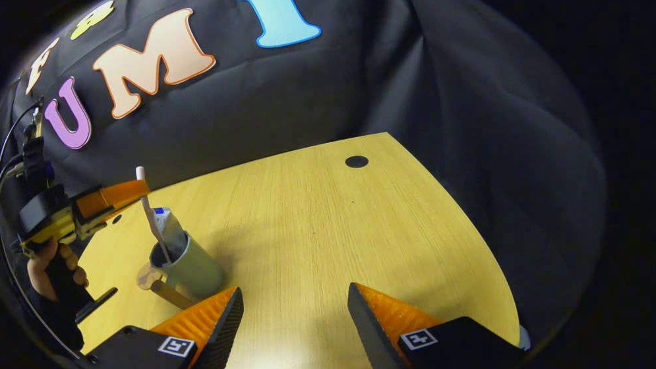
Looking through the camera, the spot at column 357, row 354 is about 157 mm away.
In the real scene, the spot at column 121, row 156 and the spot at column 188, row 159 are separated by 289 mm, point to point.
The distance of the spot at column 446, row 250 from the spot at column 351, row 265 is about 142 mm.
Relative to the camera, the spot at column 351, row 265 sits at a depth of 266 mm.
